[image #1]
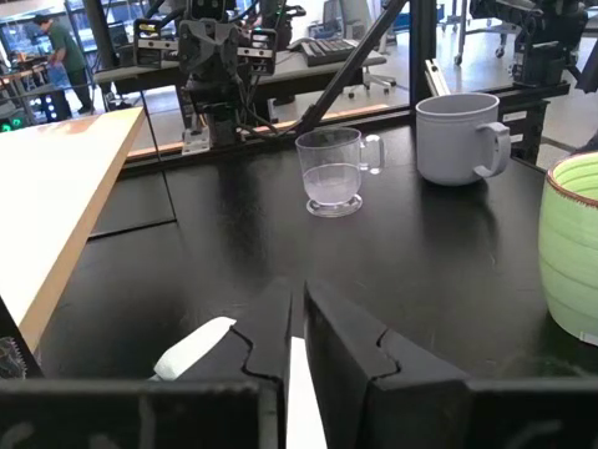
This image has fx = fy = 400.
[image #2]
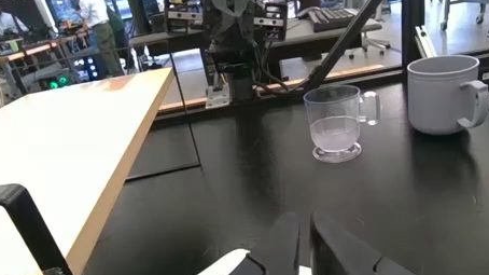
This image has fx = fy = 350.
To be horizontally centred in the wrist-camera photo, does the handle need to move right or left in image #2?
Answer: left
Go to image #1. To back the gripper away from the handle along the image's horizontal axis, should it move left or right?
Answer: left
